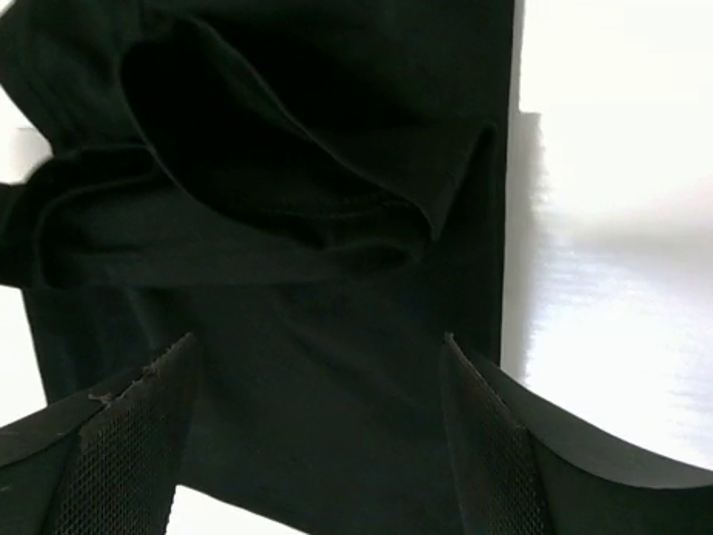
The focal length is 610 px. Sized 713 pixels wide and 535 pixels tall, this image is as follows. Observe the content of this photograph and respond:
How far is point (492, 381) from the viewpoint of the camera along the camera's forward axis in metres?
0.11

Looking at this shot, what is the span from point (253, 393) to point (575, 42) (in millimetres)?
167

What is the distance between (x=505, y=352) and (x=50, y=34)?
19.6 centimetres

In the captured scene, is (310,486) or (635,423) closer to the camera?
(635,423)

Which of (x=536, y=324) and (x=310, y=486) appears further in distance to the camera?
(x=310, y=486)

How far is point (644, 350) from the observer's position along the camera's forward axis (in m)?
0.17

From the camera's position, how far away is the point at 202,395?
251 millimetres

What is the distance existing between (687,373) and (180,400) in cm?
13.4

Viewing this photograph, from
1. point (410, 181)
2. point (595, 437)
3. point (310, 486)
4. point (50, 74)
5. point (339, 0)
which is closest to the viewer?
point (595, 437)

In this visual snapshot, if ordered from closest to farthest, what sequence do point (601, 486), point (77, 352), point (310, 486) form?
point (601, 486) < point (310, 486) < point (77, 352)

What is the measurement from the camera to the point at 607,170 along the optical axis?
16.3 cm

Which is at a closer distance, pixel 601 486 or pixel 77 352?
pixel 601 486

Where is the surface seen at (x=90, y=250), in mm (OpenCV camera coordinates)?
(-101, -6, 226)

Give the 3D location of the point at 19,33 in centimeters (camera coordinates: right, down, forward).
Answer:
(-12.4, -8.6, 21.8)

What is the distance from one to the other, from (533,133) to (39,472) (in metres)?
0.15

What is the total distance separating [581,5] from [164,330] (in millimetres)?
190

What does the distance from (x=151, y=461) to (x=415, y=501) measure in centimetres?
12.7

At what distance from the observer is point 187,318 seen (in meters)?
0.24

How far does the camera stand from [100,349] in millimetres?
276

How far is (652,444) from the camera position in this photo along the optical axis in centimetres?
17.6

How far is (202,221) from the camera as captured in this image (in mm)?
198

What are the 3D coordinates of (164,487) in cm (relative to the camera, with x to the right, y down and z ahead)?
(-3.9, 4.5, 12.2)

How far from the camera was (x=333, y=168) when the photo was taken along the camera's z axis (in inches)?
7.23
